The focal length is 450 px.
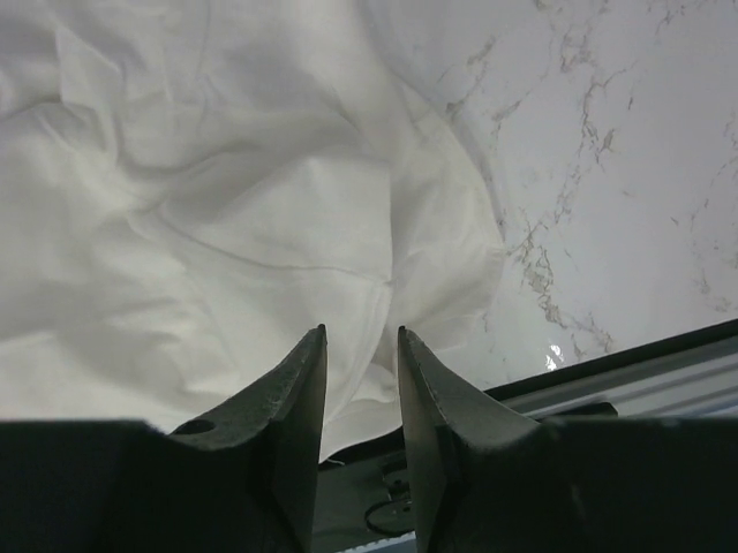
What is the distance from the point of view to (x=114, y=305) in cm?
22.2

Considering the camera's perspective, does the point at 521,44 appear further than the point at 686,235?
No

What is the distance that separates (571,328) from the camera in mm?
327

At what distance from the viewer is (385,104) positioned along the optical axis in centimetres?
22.5

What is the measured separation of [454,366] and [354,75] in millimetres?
211

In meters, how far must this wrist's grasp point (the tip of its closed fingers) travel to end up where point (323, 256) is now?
0.069

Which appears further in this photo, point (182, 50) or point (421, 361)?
point (182, 50)

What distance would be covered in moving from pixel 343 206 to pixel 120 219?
108mm

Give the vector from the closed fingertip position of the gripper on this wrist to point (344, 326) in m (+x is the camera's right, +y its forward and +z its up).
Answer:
(-0.010, 0.079, -0.004)

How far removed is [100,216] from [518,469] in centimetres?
22.4

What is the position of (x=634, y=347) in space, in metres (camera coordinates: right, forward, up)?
(0.208, 0.347, -0.054)

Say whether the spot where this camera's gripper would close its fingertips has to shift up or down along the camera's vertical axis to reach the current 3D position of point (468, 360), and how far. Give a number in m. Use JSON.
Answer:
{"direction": "down", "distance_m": 0.039}

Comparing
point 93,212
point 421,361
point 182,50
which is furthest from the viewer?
point 93,212

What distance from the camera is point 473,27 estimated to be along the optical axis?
21.9cm

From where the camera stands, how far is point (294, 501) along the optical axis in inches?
3.37

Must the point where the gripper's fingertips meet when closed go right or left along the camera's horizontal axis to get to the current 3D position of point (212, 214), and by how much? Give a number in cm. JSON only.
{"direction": "left", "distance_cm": 6.3}

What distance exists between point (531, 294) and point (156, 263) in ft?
0.762

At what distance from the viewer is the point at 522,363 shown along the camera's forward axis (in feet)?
1.109

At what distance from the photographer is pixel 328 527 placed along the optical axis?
399 millimetres

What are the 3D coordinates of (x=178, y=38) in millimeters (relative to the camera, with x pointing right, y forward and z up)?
(-78, 186, 100)

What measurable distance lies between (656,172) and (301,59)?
0.221 meters

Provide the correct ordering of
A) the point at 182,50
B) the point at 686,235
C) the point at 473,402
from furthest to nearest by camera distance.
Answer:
1. the point at 686,235
2. the point at 182,50
3. the point at 473,402

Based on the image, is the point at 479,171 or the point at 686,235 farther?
the point at 686,235

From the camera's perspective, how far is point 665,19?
9.04 inches

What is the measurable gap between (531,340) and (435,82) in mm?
195

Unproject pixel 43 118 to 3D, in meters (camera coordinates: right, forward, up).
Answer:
(-0.133, 0.183, 0.066)

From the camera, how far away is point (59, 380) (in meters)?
0.206
